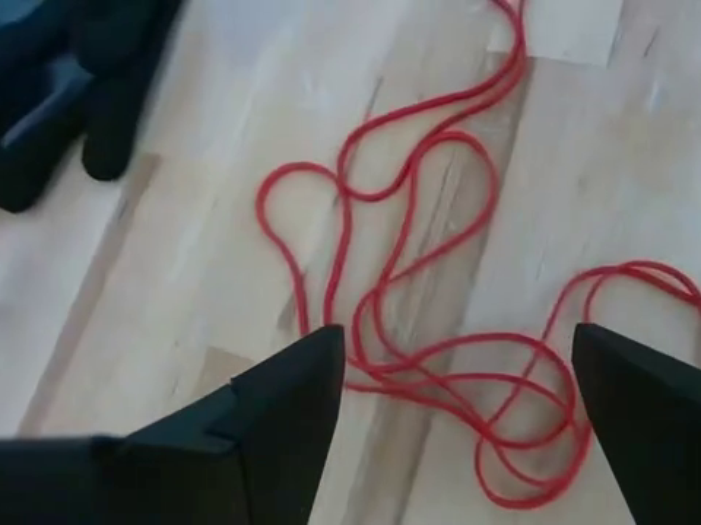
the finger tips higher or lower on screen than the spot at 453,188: Lower.
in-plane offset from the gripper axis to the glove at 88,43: Left by 15.0 centimetres; up by 7.7 centimetres.
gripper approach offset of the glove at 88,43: 11.9 centimetres.
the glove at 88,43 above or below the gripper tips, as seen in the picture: Above.
